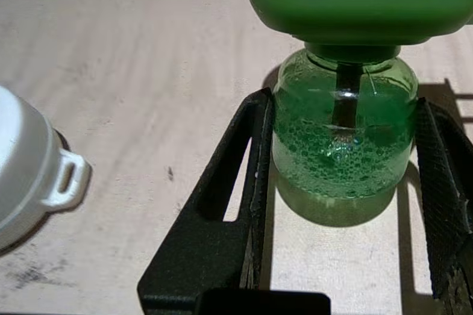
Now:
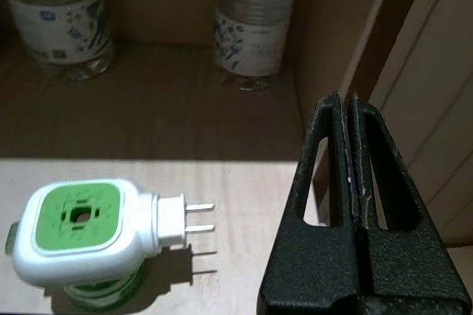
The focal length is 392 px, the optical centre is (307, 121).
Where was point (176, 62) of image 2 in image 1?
out of view
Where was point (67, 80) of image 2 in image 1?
out of view
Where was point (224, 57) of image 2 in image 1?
out of view
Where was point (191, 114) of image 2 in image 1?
out of view
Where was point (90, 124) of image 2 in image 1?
out of view
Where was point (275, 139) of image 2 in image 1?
out of view
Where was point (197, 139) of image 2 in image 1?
out of view
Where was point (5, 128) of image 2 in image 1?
out of view
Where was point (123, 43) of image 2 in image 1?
out of view
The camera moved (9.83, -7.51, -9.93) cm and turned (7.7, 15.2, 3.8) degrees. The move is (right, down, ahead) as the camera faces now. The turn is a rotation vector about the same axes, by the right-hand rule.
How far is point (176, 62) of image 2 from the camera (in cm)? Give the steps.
Match in image 1: out of view, so can't triangulate
Estimated depth ≈ 39.4 cm
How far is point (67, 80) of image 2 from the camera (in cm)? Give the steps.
Match in image 1: out of view, so can't triangulate
Estimated depth ≈ 34.7 cm
